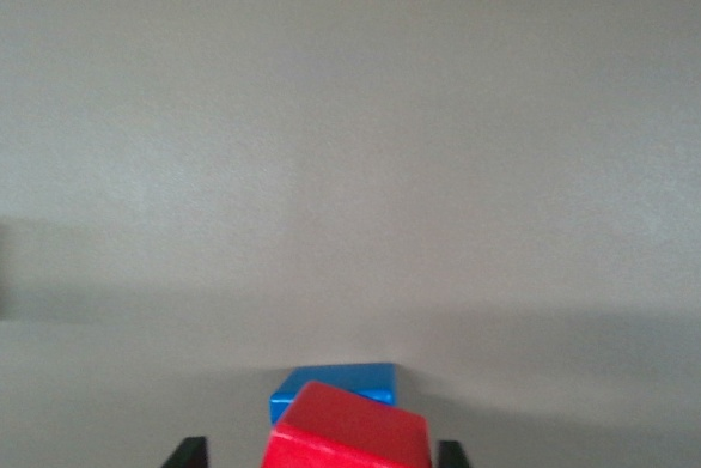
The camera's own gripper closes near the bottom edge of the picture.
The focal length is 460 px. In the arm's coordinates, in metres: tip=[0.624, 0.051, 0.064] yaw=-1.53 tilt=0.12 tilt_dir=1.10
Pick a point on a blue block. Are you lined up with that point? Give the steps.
Blue block: pixel (369, 380)
Spot straight below the gripper: (326, 457)
Offset right in the image ≈ 0.012 m
Offset up in the image ≈ 0.018 m
Image right, in the arm's axes = (cos(yaw), sin(yaw)) = (cos(-1.53), sin(-1.53)) = (0.041, -0.999)
Image up, in the arm's axes = (-sin(yaw), cos(yaw)) = (0.999, 0.041)
Move = offset right · image right + offset up · image up = 0.012 · (0.041, -0.999) + 0.018 · (0.999, 0.041) = (0.018, -0.011) m
Target = tip + move = (0.624, 0.051) + (0.018, -0.011) = (0.642, 0.040) m
Distance to move = √(0.018² + (-0.011)²) = 0.021 m
Lined up (within 0.02 m)? 0.021 ≥ 0.02, so no
